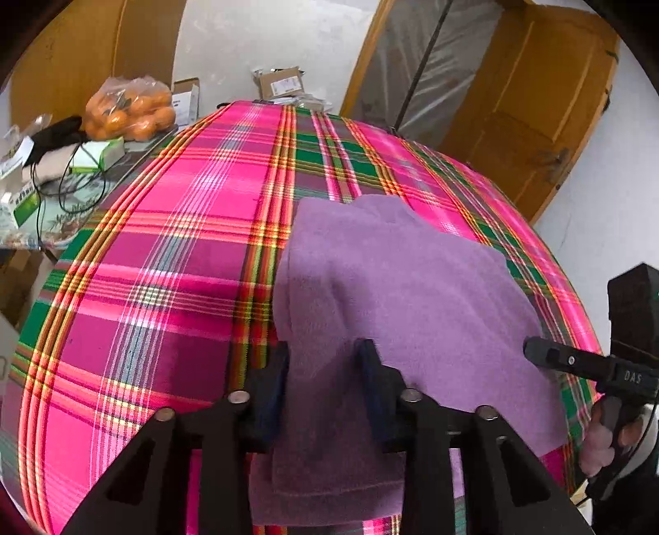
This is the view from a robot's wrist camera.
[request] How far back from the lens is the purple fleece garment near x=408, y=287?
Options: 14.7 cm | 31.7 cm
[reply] 14.7 cm
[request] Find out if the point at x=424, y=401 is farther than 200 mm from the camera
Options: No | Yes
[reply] No
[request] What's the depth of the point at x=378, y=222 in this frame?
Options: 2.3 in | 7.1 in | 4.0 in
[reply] 7.1 in
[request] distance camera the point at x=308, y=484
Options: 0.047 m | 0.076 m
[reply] 0.076 m
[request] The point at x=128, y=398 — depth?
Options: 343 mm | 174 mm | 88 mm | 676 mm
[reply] 88 mm
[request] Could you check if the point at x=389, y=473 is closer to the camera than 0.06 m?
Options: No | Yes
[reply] No
